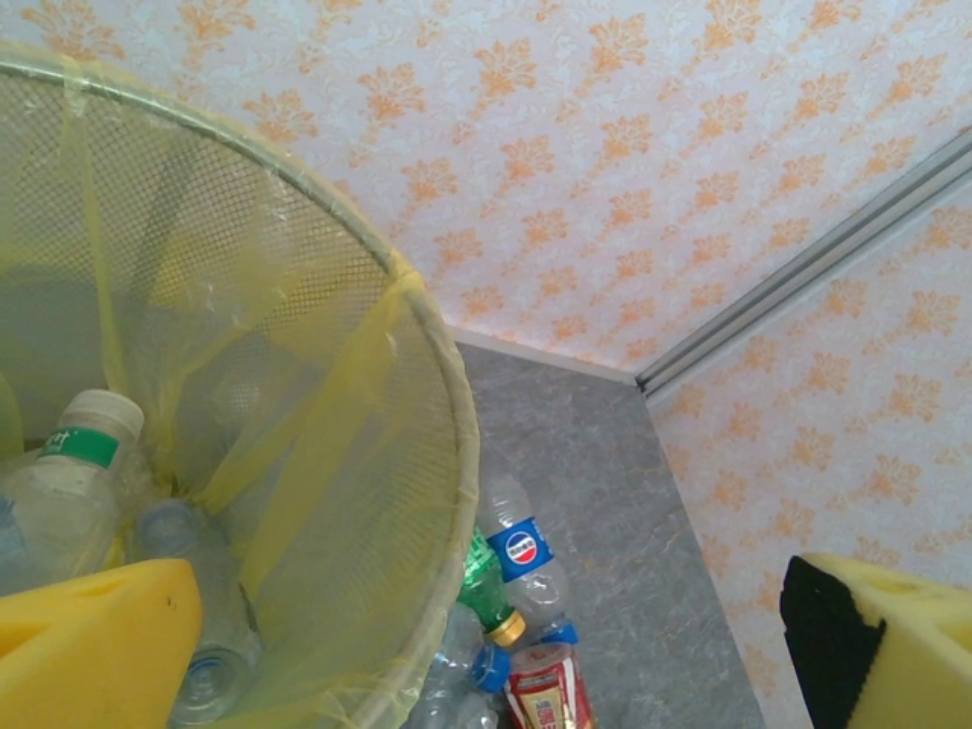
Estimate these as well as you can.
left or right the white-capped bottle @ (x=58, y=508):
left
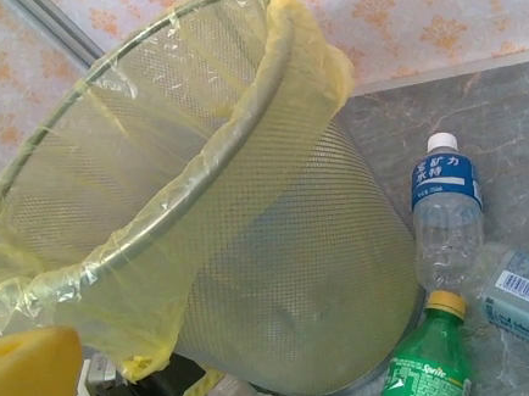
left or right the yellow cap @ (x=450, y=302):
right
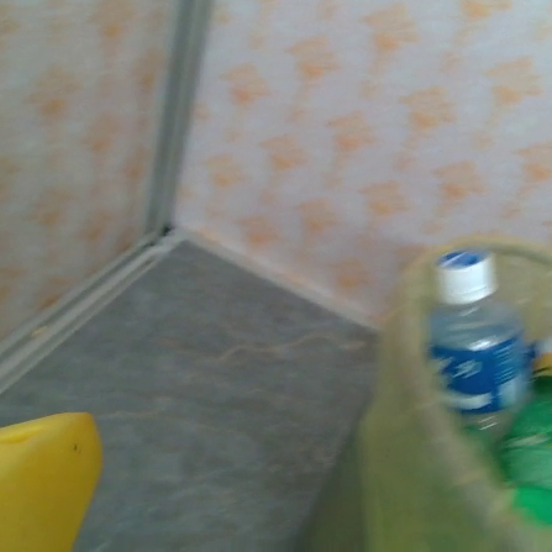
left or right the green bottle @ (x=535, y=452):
right
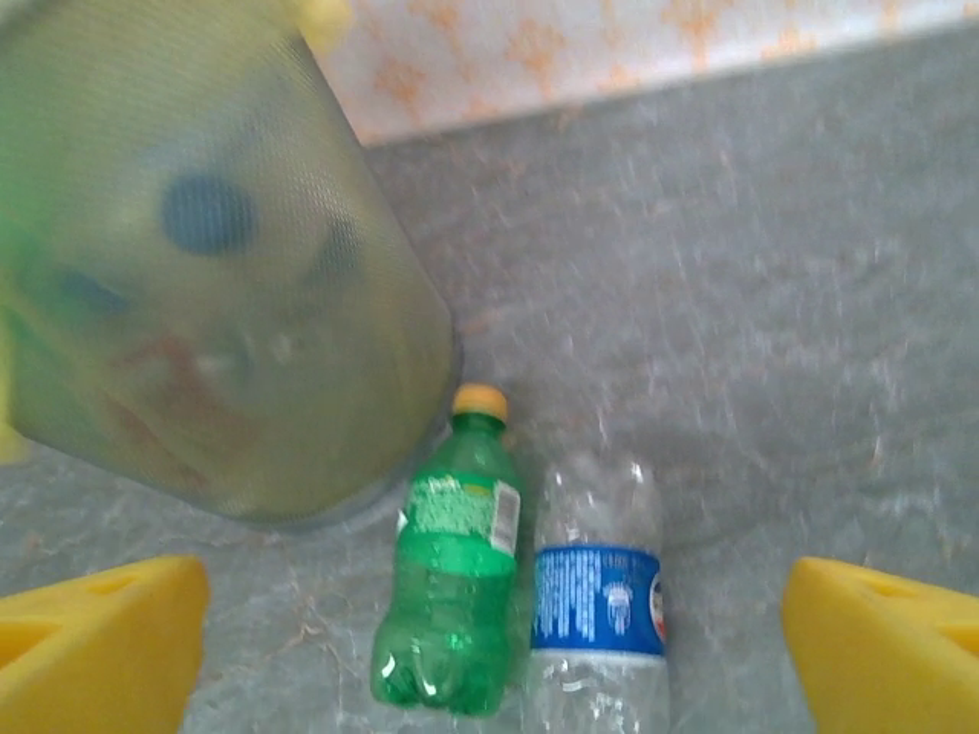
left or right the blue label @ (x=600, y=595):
right
